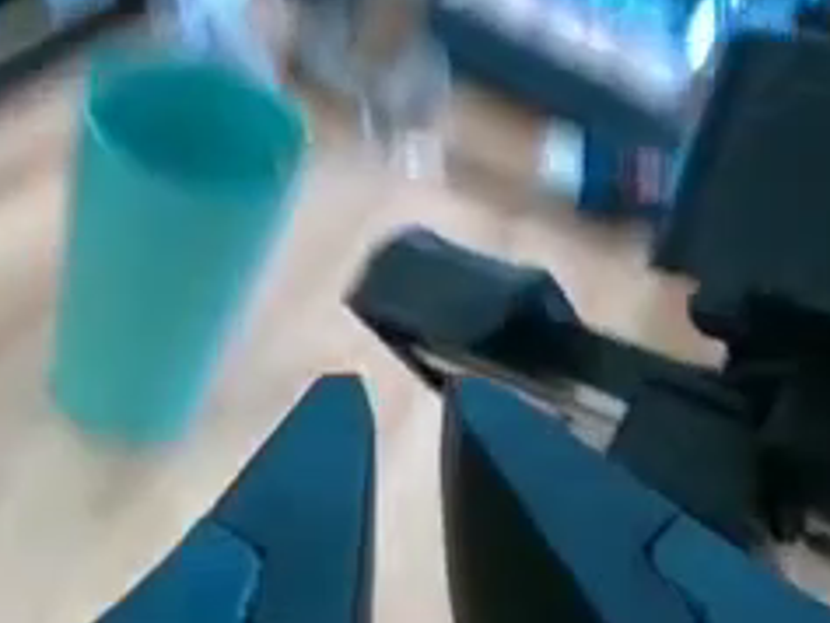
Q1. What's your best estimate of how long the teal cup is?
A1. 14.0 centimetres

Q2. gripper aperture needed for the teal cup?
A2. 6.6 centimetres

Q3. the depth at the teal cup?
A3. 40.0 centimetres

